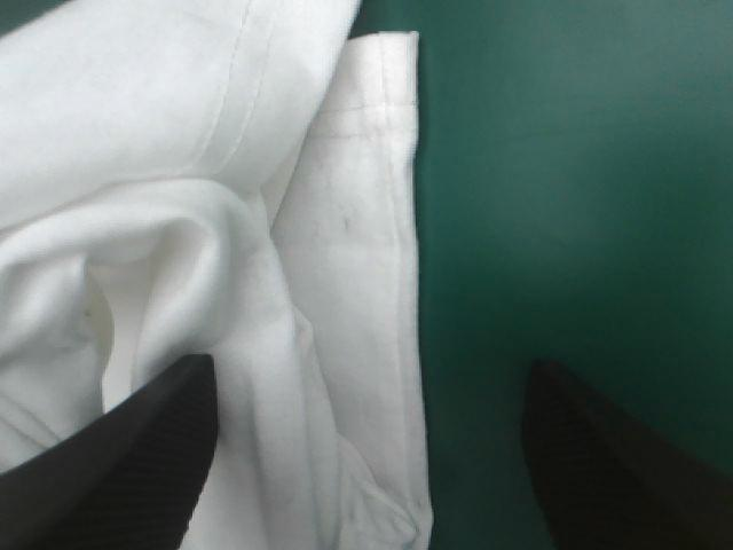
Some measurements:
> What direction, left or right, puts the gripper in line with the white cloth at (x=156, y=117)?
Left
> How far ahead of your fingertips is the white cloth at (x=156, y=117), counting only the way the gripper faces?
0.6 centimeters
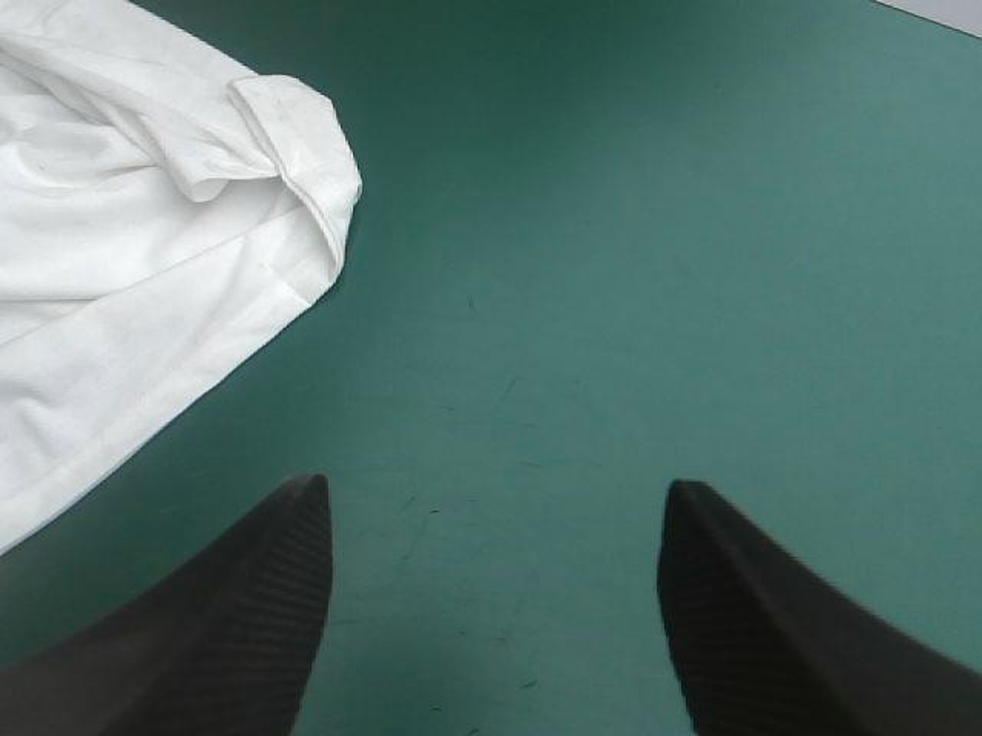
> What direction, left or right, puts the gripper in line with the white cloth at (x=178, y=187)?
Left
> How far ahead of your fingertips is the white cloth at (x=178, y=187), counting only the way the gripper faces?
34.0 centimeters
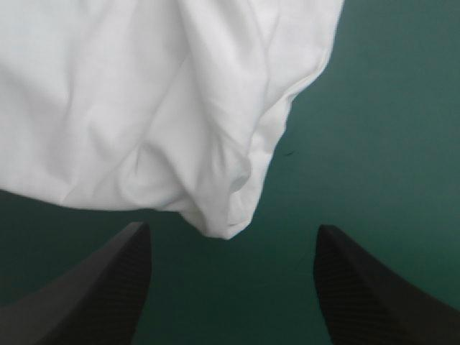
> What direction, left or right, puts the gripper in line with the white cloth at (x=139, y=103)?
Left
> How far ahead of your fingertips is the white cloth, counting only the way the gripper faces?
11.2 centimeters
